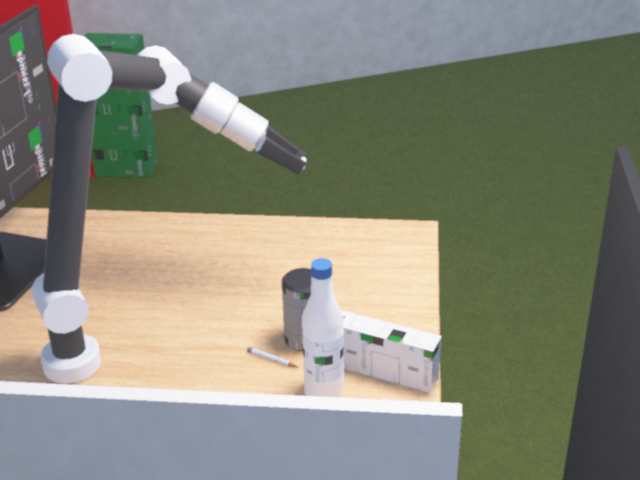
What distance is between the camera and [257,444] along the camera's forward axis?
3.845ft

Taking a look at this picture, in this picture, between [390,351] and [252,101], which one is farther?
[252,101]

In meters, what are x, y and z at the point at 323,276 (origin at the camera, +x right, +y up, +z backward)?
(0.005, -0.051, -1.370)

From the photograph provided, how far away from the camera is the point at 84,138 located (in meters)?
1.354

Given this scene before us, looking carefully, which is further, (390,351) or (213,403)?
(390,351)

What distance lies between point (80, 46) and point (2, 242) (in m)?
0.667

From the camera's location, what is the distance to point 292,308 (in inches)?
60.41

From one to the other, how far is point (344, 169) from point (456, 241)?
26.04 inches

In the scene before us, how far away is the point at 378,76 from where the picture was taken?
4697 mm

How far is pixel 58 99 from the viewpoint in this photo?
1333 millimetres

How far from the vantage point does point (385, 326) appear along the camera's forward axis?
4.910 ft

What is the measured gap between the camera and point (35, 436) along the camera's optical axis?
119.9cm

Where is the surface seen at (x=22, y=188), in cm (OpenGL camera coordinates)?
(-54.4, 9.4, -180.8)

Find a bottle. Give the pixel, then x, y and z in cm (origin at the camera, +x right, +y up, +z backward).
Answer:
(323,336), at (0.5, -13.7, -140.8)

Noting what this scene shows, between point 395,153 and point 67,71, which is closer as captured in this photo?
point 67,71

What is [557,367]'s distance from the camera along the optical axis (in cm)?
288.9

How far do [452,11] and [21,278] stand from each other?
3357 millimetres

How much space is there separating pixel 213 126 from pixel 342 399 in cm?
56.0

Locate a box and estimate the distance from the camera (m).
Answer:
(391, 352), 1.482 m
